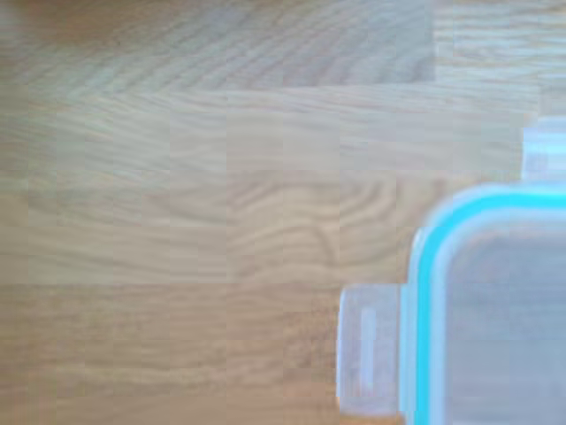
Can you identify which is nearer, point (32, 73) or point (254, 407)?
point (254, 407)

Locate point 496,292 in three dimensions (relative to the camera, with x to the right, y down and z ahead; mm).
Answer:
(97, 36, 252)

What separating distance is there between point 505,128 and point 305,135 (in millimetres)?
97

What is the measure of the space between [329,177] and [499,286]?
9.6cm

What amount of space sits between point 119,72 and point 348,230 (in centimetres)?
14.3

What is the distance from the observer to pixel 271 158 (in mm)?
267

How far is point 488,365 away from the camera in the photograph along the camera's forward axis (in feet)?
0.82

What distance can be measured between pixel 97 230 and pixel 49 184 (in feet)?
0.12

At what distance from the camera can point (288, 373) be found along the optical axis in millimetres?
257

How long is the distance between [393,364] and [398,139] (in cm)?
10.9

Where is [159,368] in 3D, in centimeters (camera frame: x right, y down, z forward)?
(-6.4, 7.5, 26.2)

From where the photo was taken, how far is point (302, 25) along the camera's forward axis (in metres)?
0.27

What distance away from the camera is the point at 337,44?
269mm

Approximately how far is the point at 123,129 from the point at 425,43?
6.26 inches

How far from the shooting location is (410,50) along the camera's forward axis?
0.27 metres

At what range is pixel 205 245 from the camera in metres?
0.27

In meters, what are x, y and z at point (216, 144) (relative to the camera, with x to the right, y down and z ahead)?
(-0.038, -0.036, 0.269)

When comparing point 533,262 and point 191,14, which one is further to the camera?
point 191,14

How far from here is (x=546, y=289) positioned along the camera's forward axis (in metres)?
0.25

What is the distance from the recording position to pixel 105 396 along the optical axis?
0.862 feet
